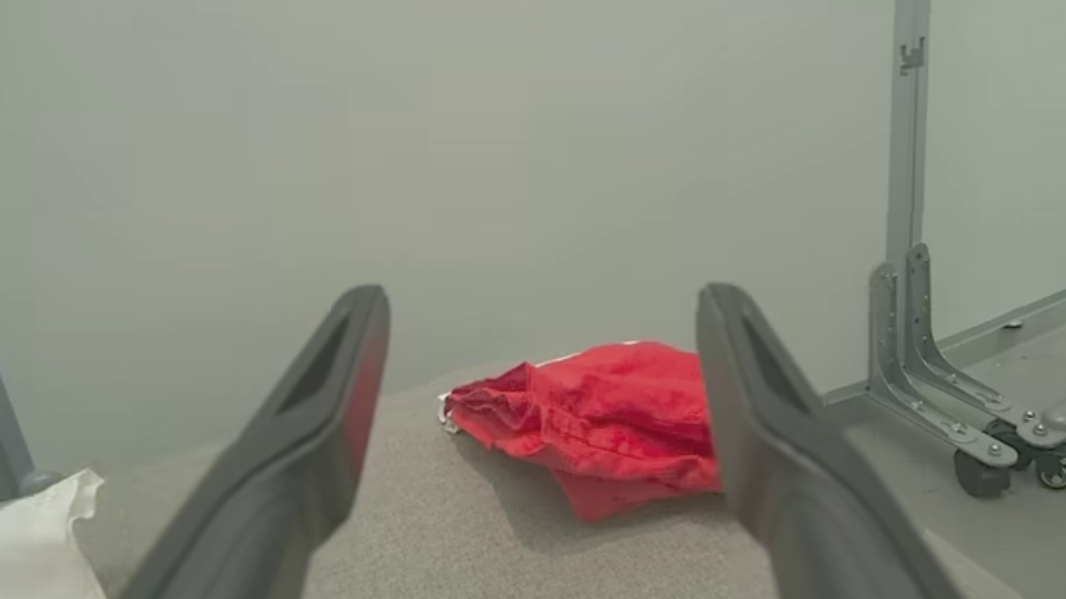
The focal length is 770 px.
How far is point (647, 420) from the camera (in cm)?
35.0
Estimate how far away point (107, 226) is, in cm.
67.4
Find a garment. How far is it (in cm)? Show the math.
Location: (594, 412)
Edges: (565, 359), (602, 517)
Span in the image = sqrt((602 - 565)^2 + (517 - 359)^2) = 162 px
True span: about 7.3 cm
Depth = focal length * true span / span in the image = 770 * 7.3 / 162 = 34.7 cm
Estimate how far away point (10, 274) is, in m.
0.656
